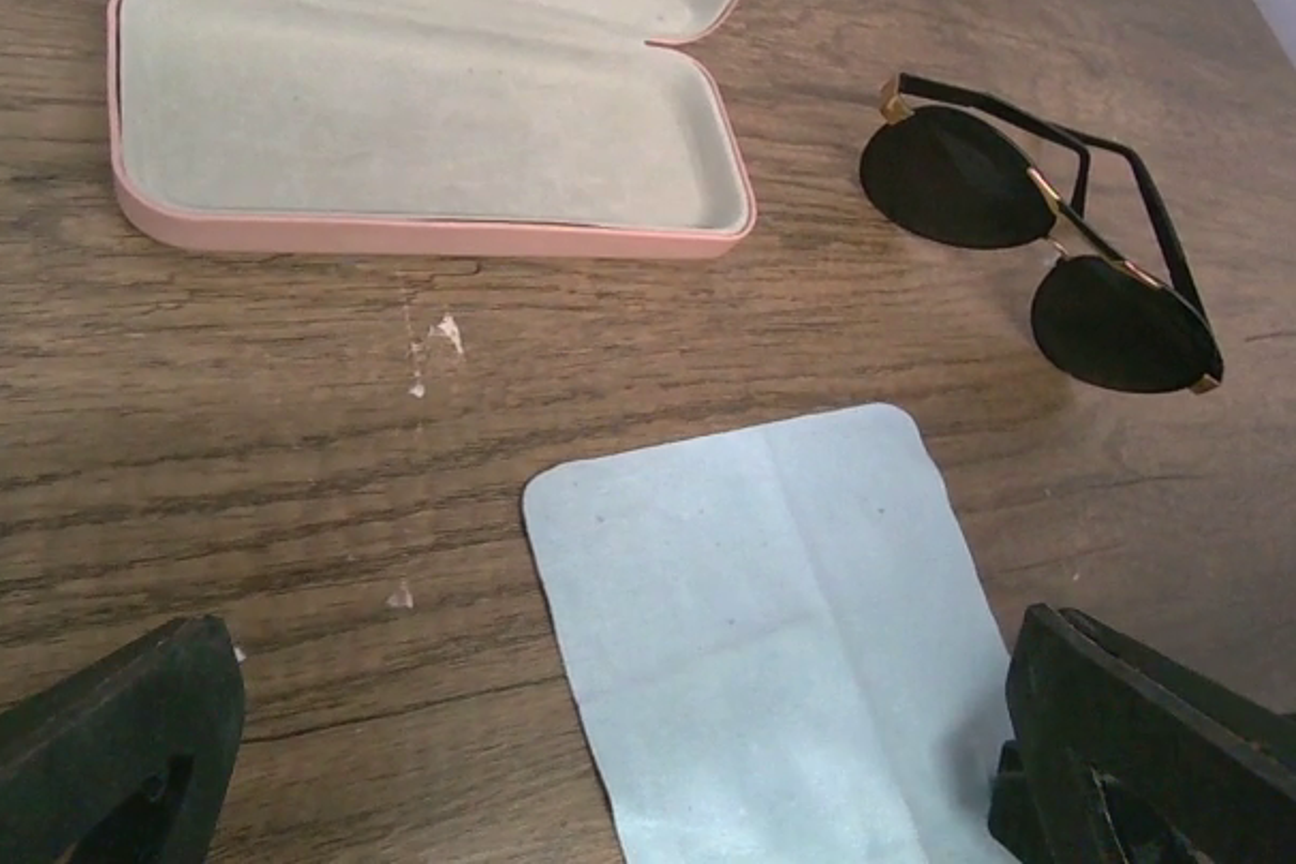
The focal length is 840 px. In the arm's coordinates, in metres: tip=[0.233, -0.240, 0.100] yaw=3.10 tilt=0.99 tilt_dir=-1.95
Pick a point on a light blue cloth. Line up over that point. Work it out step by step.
Light blue cloth: at (779, 640)
Going straight down, the gripper lands at: (423, 717)
Gap right in the image ~ 0.088 m
Gap up in the image ~ 0.020 m
Image right, in the arm's axes = (cos(yaw), sin(yaw)) = (cos(3.10), sin(3.10)) = (-0.999, 0.042)
Image up, in the arm's axes = (-sin(yaw), cos(yaw)) = (-0.042, -0.999)
Move = gap right * image right + gap up * image up = 0.088 * (-0.999, 0.042) + 0.020 * (-0.042, -0.999) = (-0.089, -0.016) m
Target = tip + move = (0.233, -0.240) + (-0.089, -0.016) = (0.144, -0.256) m
Length of the move = sqrt((-0.089)**2 + (-0.016)**2) = 0.090 m
Lined up before moving (within 0.02 m)? 0.090 >= 0.02, so no
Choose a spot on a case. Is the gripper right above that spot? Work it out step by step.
Case: at (400, 45)
Going straight down, the gripper lands at: (423, 717)
Gap right in the image ~ -0.026 m
Gap up in the image ~ 0.165 m
Image right, in the arm's axes = (cos(yaw), sin(yaw)) = (cos(3.10), sin(3.10)) = (-0.999, 0.042)
Image up, in the arm's axes = (-sin(yaw), cos(yaw)) = (-0.042, -0.999)
Move = gap right * image right + gap up * image up = -0.026 * (-0.999, 0.042) + 0.165 * (-0.042, -0.999) = (0.019, -0.166) m
Target = tip + move = (0.233, -0.240) + (0.019, -0.166) = (0.252, -0.406) m
Length of the move = sqrt(0.019**2 + (-0.166)**2) = 0.167 m
Lined up (within 0.02 m)? 0.167 >= 0.02, so no
